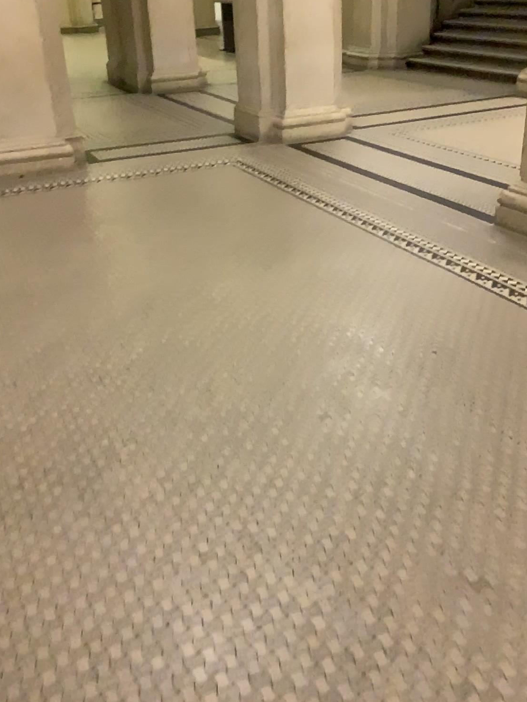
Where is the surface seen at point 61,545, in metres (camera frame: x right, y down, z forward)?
(-0.58, 0.56, 2.20)

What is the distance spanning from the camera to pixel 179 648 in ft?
6.06

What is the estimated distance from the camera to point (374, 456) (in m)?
2.52

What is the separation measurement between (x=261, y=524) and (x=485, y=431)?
900 mm

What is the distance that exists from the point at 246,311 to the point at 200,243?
1091 millimetres

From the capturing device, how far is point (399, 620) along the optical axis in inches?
74.5

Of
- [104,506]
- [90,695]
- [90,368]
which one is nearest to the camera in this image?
[90,695]

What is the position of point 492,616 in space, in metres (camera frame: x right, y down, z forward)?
(0.57, 0.66, 1.89)

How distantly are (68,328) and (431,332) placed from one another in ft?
5.46

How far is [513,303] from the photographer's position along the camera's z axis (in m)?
3.62

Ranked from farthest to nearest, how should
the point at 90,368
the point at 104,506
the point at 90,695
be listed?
the point at 90,368, the point at 104,506, the point at 90,695

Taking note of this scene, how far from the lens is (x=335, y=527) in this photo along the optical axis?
2212 millimetres

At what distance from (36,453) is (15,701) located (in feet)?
3.34

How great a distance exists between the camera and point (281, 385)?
9.74ft

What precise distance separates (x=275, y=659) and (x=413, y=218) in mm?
3530

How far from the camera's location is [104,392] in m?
2.99

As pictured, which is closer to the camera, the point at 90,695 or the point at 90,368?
the point at 90,695

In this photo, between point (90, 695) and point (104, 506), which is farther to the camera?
point (104, 506)

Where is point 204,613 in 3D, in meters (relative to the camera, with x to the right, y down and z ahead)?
(-0.15, 0.66, 1.94)

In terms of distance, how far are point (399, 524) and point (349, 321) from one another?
142 cm

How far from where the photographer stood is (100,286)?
4.01m

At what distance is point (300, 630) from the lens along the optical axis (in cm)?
188
